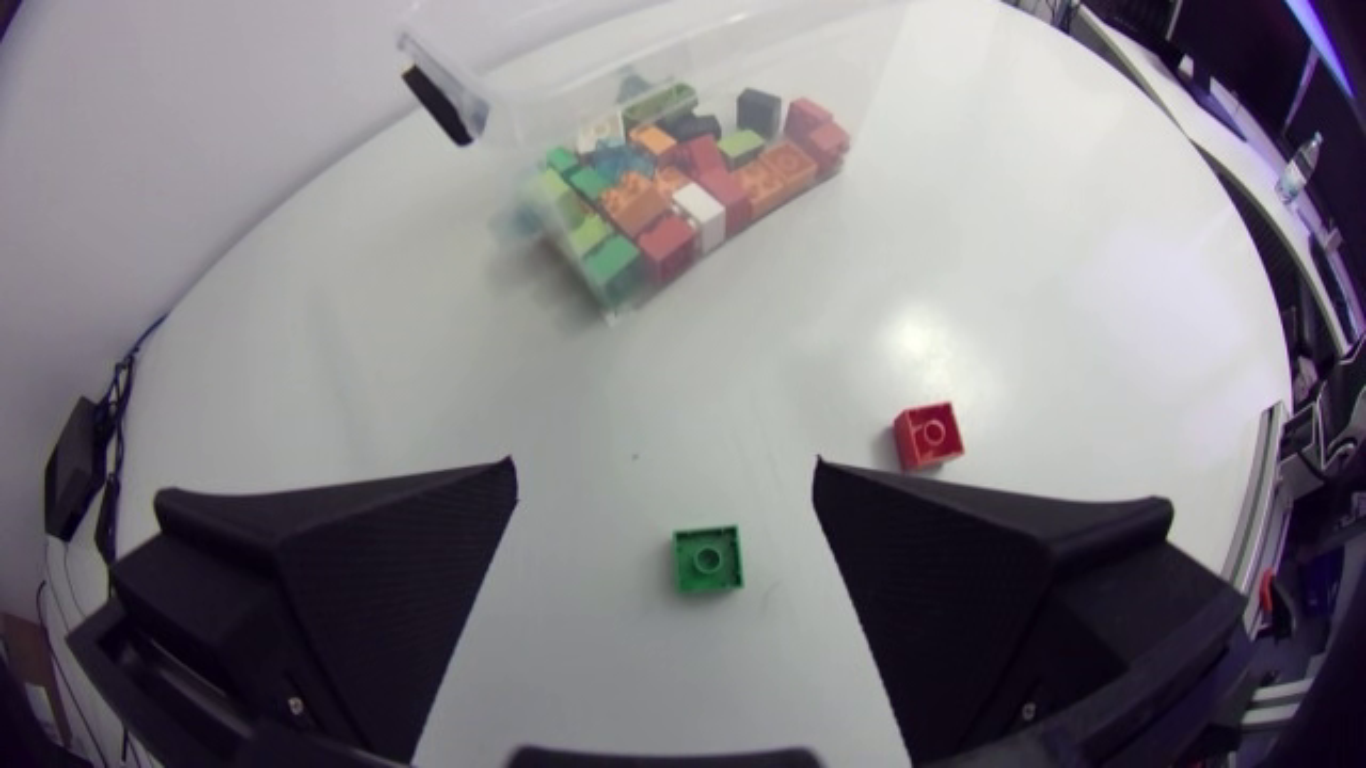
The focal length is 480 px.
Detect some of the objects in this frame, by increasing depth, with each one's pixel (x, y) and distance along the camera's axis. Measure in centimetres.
- green toy brick: [677, 99]; 17.3 cm
- green toy brick: [547, 193]; 18.4 cm
- clear plastic bin: [641, 137]; 18.7 cm
- orange toy brick: [652, 137]; 19.0 cm
- green toy brick: [585, 180]; 19.2 cm
- green toy brick: [705, 560]; 22.0 cm
- red toy brick: [703, 152]; 22.0 cm
- green toy brick: [592, 231]; 22.3 cm
- orange toy brick: [634, 203]; 22.3 cm
- orange toy brick: [666, 180]; 22.4 cm
- red toy brick: [925, 436]; 23.2 cm
- red toy brick: [803, 116]; 24.8 cm
- red toy brick: [722, 186]; 26.0 cm
- green toy brick: [613, 269]; 26.1 cm
- orange toy brick: [666, 248]; 27.4 cm
- orange toy brick: [763, 186]; 29.0 cm
- orange toy brick: [829, 144]; 29.7 cm
- orange toy brick: [797, 171]; 30.2 cm

